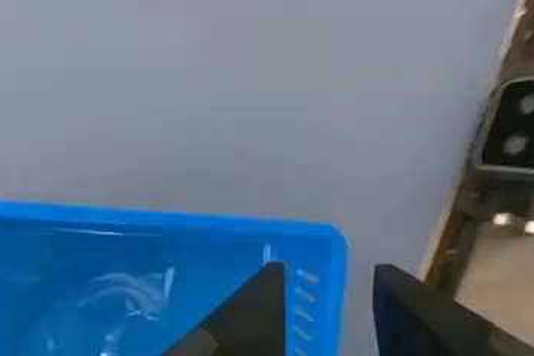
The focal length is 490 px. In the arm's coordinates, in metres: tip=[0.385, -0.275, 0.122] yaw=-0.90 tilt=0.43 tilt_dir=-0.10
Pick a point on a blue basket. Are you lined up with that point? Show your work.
Blue basket: pixel (27, 302)
Spot straight below the gripper: (238, 234)
Error right in the picture ≈ -0.082 m
Error up in the picture ≈ -0.024 m
Picture right, in the arm's axes = (cos(yaw), sin(yaw)) = (cos(-0.90), sin(-0.90)) = (0.622, -0.783)
Picture up, in the arm's axes = (-sin(yaw), cos(yaw)) = (0.783, 0.622)
Move = error right × picture right + error up × picture up = -0.082 × (0.622, -0.783) + (-0.024) × (0.783, 0.622) = (-0.070, 0.049) m
Target = tip + move = (0.385, -0.275) + (-0.070, 0.049) = (0.315, -0.226) m
Length of the move = √((-0.070)² + 0.049²) = 0.085 m
Lined up (within 0.02 m)? 0.085 ≥ 0.02, so no
